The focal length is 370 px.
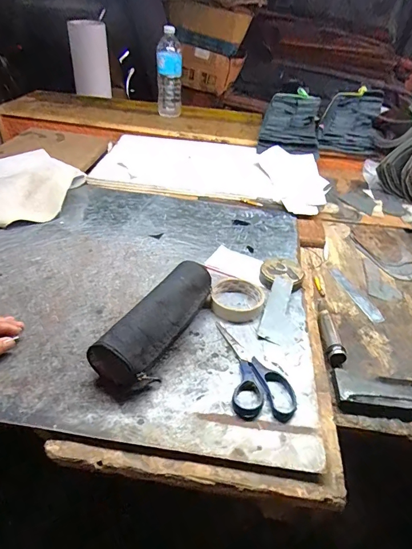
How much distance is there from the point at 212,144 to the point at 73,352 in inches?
32.35

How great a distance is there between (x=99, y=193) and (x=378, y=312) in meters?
0.673

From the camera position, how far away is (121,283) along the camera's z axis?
2.054ft

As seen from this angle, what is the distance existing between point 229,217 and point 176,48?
64.4 cm

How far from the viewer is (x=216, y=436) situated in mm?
408

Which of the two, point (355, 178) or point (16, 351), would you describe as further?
point (355, 178)

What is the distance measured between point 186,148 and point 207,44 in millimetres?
1706

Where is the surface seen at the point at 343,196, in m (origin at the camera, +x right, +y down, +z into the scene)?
(0.383, -0.219, 1.034)

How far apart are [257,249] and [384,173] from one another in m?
0.534

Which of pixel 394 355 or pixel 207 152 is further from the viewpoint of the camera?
pixel 207 152

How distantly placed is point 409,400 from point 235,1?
245.6 cm

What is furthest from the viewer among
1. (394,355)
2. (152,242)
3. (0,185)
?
(0,185)

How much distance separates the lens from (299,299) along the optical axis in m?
0.620

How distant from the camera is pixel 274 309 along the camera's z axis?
1.928 ft

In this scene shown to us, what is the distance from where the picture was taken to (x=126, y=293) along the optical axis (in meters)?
0.606

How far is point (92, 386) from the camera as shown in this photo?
18.03 inches

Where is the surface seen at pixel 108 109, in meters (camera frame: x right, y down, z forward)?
(-0.325, -0.550, 1.238)

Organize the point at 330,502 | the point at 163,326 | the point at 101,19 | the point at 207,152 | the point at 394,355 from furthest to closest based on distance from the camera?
the point at 101,19, the point at 207,152, the point at 394,355, the point at 163,326, the point at 330,502

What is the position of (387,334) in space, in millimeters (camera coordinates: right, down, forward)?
(298, 98, 607)

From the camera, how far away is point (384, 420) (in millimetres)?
484

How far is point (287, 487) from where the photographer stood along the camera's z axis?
0.374 metres

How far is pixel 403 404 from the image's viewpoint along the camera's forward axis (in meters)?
0.484
